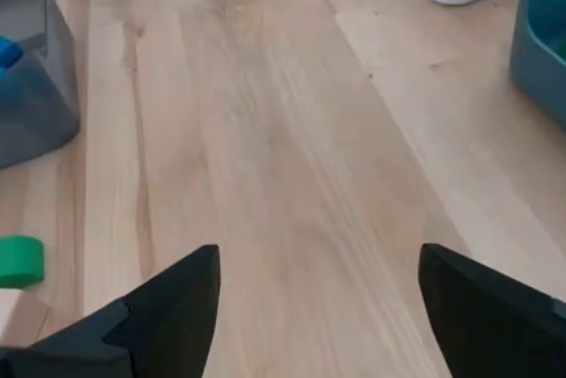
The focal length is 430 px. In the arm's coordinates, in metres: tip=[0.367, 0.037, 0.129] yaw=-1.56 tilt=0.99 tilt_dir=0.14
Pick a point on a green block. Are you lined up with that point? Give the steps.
Green block: at (13, 261)
Going straight down, the gripper lands at: (348, 376)
Gap right in the image: about -0.202 m
Gap up in the image: about 0.068 m
Image right, in the arm's axes = (cos(yaw), sin(yaw)) = (cos(-1.56), sin(-1.56)) = (0.011, -1.000)
Image up, in the arm's axes = (-sin(yaw), cos(yaw)) = (1.000, 0.011)
Move = gap right * image right + gap up * image up = -0.202 * (0.011, -1.000) + 0.068 * (1.000, 0.011) = (0.066, 0.203) m
Goal = tip + move = (0.367, 0.037) + (0.066, 0.203) = (0.433, 0.240) m
Length of the move = sqrt(0.066^2 + 0.203^2) = 0.213 m
Lined up (within 0.02 m)? 0.213 >= 0.02, so no
